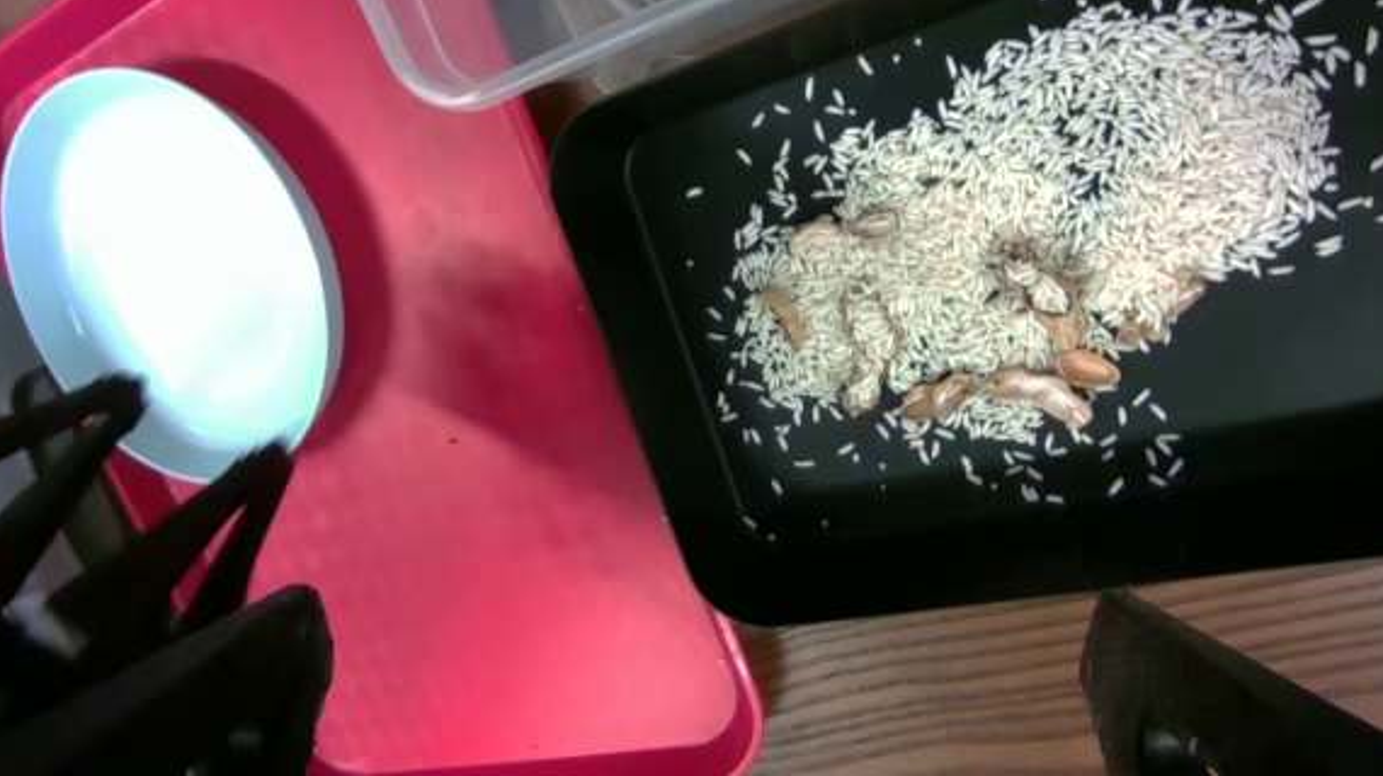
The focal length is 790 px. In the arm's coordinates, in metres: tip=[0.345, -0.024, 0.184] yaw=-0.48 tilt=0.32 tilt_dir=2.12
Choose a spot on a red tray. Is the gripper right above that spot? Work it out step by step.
Red tray: pixel (537, 653)
Where the gripper would land: (857, 300)
Gap right in the picture ≈ -0.137 m
Gap up in the picture ≈ -0.177 m
Picture right, in the arm's axes = (cos(yaw), sin(yaw)) = (cos(-0.48), sin(-0.48)) = (0.887, -0.462)
Picture up, in the arm's axes = (-sin(yaw), cos(yaw)) = (0.462, 0.887)
Move = gap right × picture right + gap up × picture up = -0.137 × (0.887, -0.462) + (-0.177) × (0.462, 0.887) = (-0.203, -0.094) m
Goal = tip + move = (0.345, -0.024) + (-0.203, -0.094) = (0.142, -0.118) m
Distance to move = √((-0.203)² + (-0.094)²) = 0.224 m
Lined up (within 0.02 m)? 0.224 ≥ 0.02, so no
